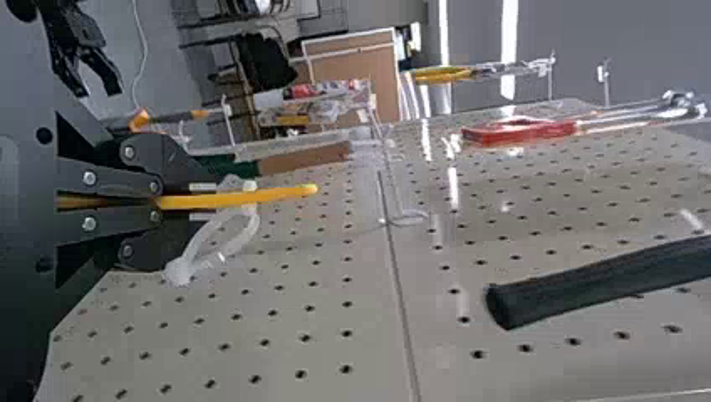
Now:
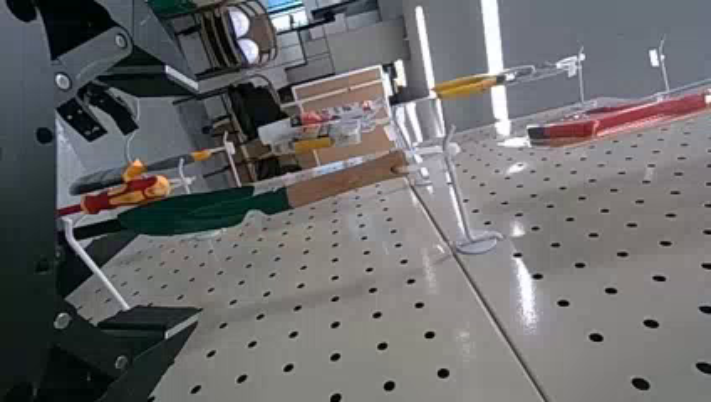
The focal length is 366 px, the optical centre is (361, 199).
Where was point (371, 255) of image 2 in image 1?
[326, 218]
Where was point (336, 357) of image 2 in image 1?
[279, 288]
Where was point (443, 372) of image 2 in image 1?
[347, 303]
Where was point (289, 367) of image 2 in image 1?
[245, 291]
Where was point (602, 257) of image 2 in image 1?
[488, 238]
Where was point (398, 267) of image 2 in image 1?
[343, 229]
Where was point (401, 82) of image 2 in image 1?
[415, 46]
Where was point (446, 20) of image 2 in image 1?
out of view
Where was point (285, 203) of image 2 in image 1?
[257, 172]
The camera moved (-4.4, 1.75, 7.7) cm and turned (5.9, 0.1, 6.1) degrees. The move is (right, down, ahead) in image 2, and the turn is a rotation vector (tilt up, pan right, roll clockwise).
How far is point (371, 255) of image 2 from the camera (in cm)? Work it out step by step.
In image 1: (326, 218)
Lens distortion: small
Without the rotation = (326, 218) rotated by (-5.9, -0.1, -6.1) degrees = (329, 260)
Shift in x = 329 - 371 = -42 px
Pixels from centre = 329 - 361 = -32 px
Depth = (focal length × move right - pixels from centre × move ahead) / shift = (366 × (-4.4) - (-32) × 7.7) / (-42) = (-1610.4 - (-246.4)) / (-42) = -1364 / (-42) = 32.5 cm
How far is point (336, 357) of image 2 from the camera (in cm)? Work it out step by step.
In image 1: (279, 288)
Lens distortion: small
Without the rotation = (279, 288) rotated by (-5.9, -0.1, -6.1) degrees = (288, 338)
Shift in x = 288 - 336 = -48 px
Pixels from centre = 288 - 361 = -73 px
Depth = (focal length × move right - pixels from centre × move ahead) / shift = (366 × (-4.4) - (-73) × 7.7) / (-48) = (-1610.4 - (-562.1)) / (-48) = -1048.3 / (-48) = 21.8 cm
